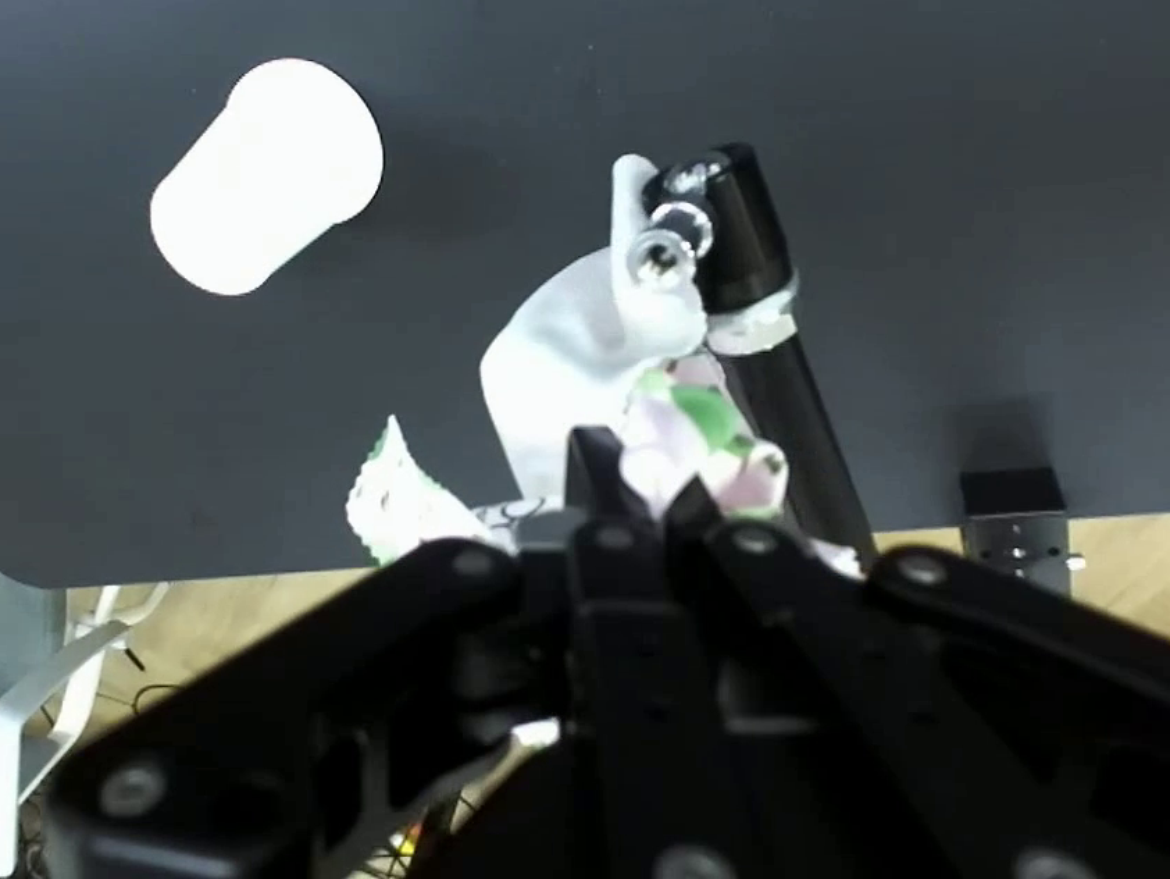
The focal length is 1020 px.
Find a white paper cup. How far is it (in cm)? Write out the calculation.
Pixel: (277, 174)
Opposite edges: (209, 125), (319, 235)
Apparent size = sqrt((319 - 209)^2 + (235 - 125)^2) = 156 px
Real size: about 7.3 cm
Distance from the camera = focal length * real size / apparent size = 1020 * 7.3 / 156 = 47.7 cm
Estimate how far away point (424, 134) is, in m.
0.52
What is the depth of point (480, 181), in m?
0.53
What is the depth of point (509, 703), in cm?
12.4
